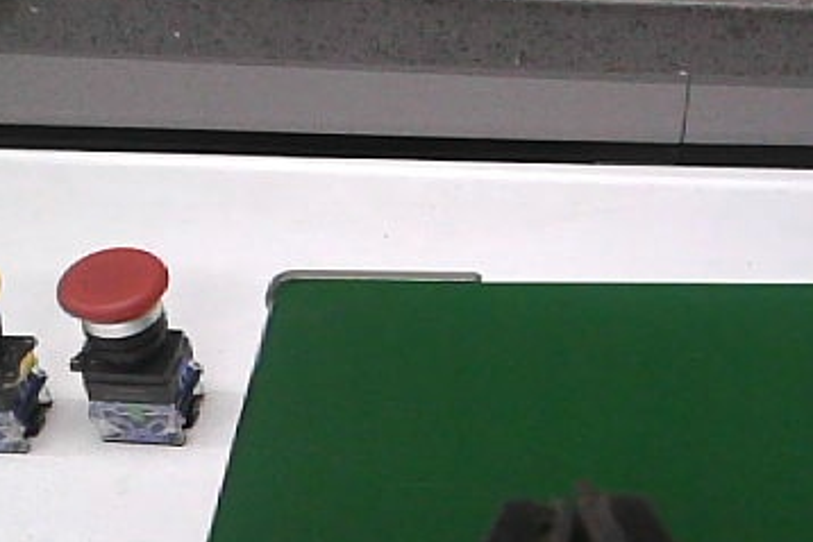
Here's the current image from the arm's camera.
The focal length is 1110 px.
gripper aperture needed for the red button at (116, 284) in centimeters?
About 3.7 cm across.
